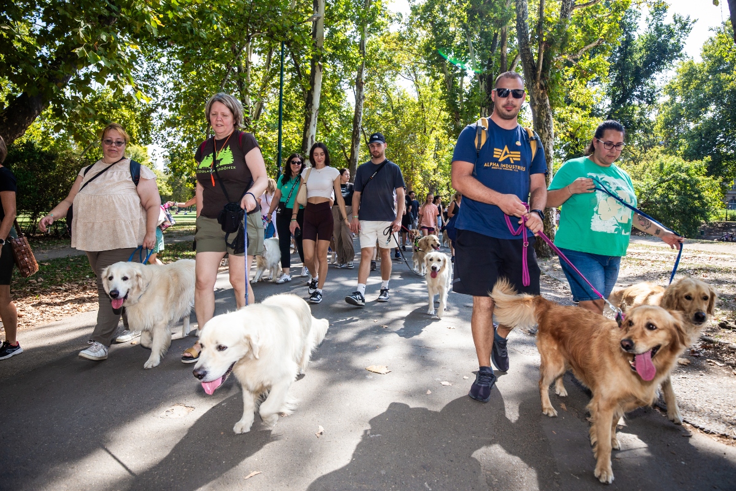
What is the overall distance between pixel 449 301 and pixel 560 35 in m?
9.42

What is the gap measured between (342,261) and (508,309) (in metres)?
7.64

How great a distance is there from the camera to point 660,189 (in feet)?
99.0

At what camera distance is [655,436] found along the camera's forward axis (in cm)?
297

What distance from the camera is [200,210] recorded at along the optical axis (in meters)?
4.16

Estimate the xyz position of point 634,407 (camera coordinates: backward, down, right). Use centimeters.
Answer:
(-273, 104, 170)

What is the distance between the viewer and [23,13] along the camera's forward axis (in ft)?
20.8

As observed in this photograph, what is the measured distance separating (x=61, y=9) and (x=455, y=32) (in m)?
21.8

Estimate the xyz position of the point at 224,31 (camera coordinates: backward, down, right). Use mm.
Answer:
(-12422, -6225, -4171)

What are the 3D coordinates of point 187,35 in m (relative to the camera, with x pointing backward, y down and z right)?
(-10.30, -5.06, -4.35)

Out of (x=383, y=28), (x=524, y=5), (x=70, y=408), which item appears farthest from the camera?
(x=383, y=28)

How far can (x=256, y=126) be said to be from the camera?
56.6 ft

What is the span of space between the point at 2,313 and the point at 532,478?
201 inches

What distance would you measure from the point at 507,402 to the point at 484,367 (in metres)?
0.32

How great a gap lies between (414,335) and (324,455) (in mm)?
2771

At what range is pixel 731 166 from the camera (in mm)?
34812

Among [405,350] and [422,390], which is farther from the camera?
[405,350]

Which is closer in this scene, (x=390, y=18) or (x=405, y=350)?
(x=405, y=350)

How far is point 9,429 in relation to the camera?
2982mm

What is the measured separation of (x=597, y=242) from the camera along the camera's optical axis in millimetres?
3732

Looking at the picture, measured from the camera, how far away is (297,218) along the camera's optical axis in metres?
8.42

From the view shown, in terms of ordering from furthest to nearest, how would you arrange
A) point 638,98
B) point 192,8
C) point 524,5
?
point 638,98 > point 524,5 > point 192,8
